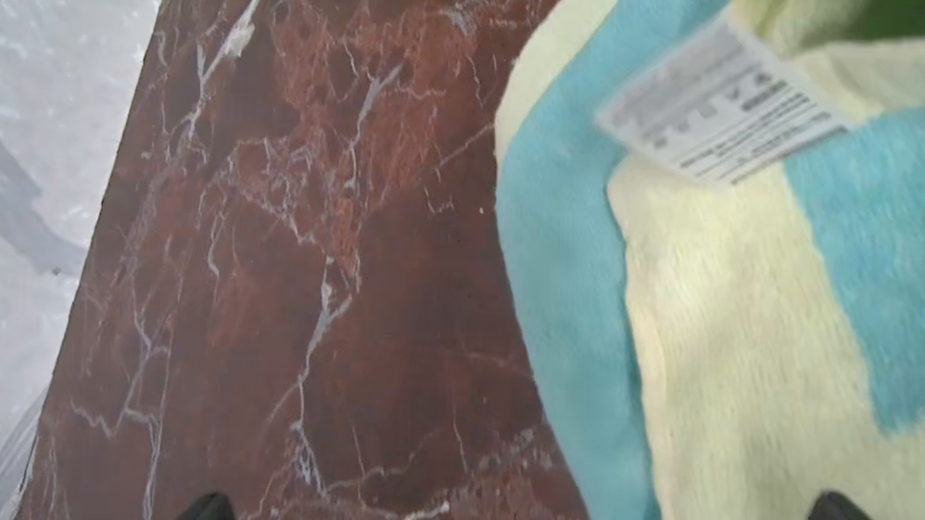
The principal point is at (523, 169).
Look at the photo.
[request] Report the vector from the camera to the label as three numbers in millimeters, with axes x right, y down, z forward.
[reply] (38, -11, 125)
